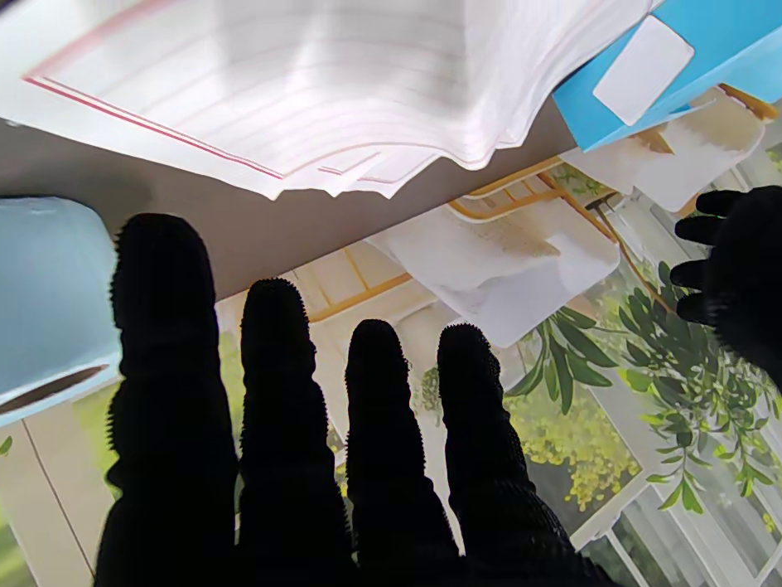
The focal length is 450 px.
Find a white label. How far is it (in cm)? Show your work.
Pixel: (642, 68)
Edges: (621, 52), (664, 90)
Size in pixels = √((664 − 621)² + (90 − 52)²) = 57 px
Actual size ≈ 4.2 cm
Depth = focal length × actual size ÷ size in pixels = 450 × 4.2 ÷ 57 = 33.2 cm
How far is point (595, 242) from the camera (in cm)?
70.6
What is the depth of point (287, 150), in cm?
22.9
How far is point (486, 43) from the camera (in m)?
0.178
